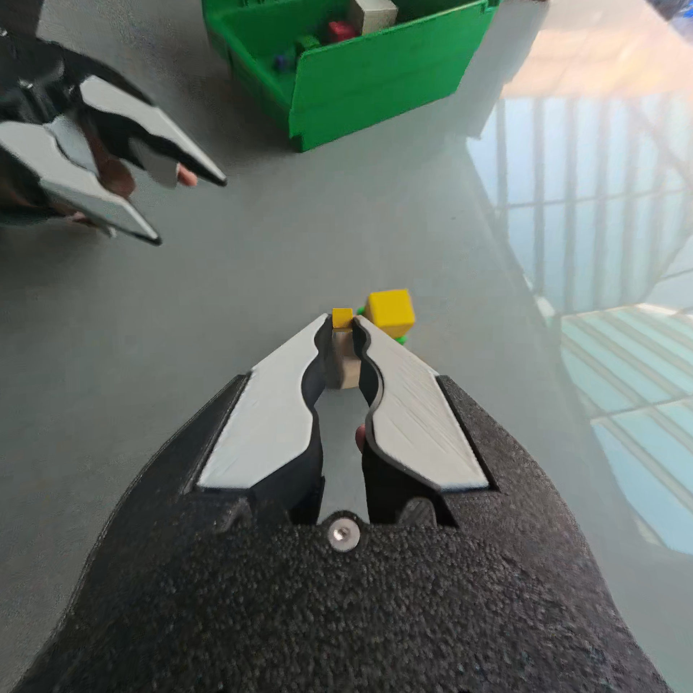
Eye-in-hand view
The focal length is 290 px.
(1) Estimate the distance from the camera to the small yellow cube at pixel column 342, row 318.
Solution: 0.148 metres
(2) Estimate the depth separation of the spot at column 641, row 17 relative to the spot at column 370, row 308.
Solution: 0.380 metres
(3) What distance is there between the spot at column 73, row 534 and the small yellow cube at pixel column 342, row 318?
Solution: 0.258 metres
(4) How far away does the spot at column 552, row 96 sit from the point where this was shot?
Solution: 0.450 metres
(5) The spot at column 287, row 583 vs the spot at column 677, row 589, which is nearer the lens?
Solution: the spot at column 287, row 583
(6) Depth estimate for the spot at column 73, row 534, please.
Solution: 0.213 metres
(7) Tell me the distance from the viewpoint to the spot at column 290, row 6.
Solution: 0.386 metres
